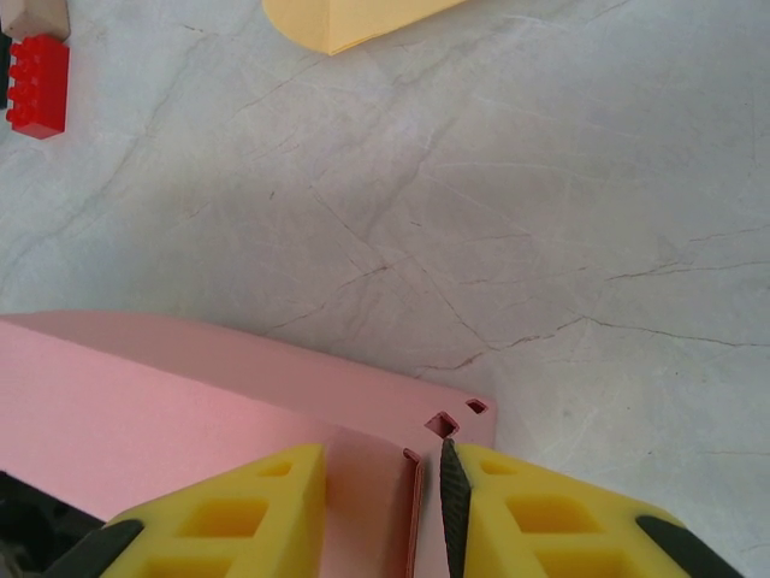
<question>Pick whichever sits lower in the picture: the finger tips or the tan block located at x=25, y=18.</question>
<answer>the finger tips</answer>
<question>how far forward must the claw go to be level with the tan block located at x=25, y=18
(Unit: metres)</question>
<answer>0.302 m</answer>
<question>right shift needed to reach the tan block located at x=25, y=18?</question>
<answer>no</answer>
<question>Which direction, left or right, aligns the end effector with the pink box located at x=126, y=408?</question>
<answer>left</answer>
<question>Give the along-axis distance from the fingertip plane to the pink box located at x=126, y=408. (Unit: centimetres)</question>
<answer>2.2 cm</answer>
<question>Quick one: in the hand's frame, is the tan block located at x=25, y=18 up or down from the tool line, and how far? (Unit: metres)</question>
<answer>up: 0.097 m</answer>
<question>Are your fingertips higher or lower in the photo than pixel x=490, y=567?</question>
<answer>higher</answer>
